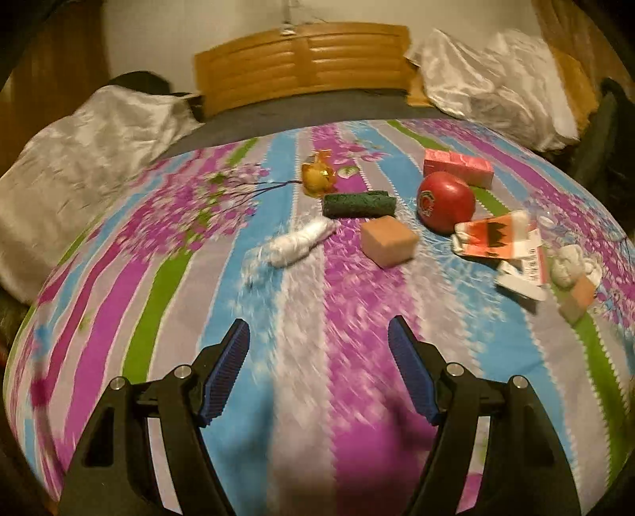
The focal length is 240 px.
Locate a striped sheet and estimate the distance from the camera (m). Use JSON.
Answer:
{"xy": [167, 286], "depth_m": 0.258}

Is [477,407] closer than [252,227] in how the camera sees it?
Yes

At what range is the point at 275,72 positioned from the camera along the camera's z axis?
125.5cm

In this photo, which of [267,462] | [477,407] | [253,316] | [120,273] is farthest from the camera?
[120,273]

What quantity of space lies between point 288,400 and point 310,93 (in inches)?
68.18

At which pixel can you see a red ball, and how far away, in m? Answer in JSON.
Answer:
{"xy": [445, 201], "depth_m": 0.251}

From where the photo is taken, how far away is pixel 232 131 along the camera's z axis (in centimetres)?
85.7

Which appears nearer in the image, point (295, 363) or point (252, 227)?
point (295, 363)

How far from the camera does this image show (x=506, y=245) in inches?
7.73

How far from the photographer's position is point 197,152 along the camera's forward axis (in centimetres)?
73.6

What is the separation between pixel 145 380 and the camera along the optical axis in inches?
6.65

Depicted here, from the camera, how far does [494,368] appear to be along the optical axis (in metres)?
0.146

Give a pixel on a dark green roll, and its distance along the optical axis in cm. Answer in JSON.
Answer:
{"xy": [359, 203], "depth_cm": 30.6}

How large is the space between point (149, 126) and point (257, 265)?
1338 mm

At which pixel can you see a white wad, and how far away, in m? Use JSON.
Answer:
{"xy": [296, 244], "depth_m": 0.261}

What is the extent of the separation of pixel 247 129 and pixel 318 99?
55.7cm

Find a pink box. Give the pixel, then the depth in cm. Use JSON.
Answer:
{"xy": [458, 168], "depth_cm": 35.5}

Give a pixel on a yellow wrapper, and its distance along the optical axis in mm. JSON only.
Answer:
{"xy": [316, 176], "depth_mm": 366}

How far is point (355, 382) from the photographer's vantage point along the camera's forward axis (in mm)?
162

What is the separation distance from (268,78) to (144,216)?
56.47 inches

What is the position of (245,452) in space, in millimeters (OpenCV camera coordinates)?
(-53, 135, 127)

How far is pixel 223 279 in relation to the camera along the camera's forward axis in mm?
257

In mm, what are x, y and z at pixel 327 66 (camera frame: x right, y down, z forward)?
(53, -1308, 1240)
